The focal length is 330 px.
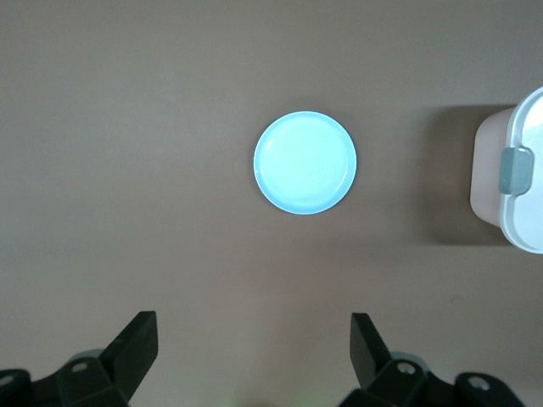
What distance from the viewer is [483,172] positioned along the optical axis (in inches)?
21.63

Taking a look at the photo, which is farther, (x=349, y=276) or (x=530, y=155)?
(x=349, y=276)

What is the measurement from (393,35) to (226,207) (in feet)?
1.413

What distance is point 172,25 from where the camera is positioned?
0.587 m

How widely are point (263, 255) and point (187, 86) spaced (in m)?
0.349

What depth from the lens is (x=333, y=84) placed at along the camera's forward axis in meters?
0.591

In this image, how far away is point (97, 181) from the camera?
2.086 ft

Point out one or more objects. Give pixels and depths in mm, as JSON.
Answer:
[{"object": "blue plate", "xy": [305, 163], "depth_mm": 606}]

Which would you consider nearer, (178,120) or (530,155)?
(530,155)

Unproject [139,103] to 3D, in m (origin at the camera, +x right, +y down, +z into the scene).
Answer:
(-0.251, -0.194, 0.610)

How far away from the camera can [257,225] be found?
636mm

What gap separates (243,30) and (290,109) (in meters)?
0.161

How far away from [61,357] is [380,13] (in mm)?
929

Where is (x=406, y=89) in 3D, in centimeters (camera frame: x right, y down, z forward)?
(23.8, -21.1, 58.7)

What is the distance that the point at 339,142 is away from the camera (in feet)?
1.950

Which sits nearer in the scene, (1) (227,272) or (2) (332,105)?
(2) (332,105)

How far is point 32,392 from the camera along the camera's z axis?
0.327ft

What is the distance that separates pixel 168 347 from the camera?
0.683 m
